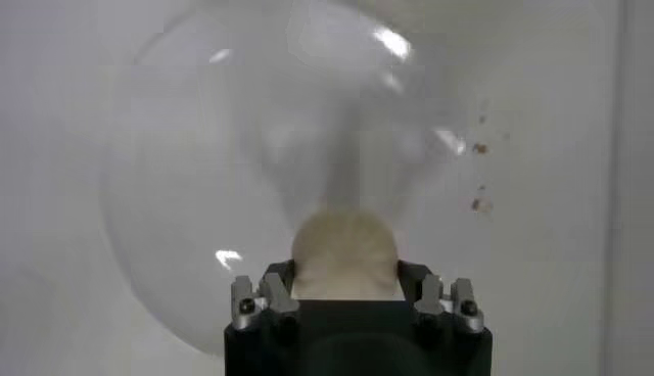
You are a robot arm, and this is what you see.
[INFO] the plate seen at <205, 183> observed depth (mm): 314
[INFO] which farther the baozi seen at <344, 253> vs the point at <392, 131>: point at <392, 131>
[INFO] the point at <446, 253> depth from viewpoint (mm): 353
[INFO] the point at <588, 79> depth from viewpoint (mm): 368
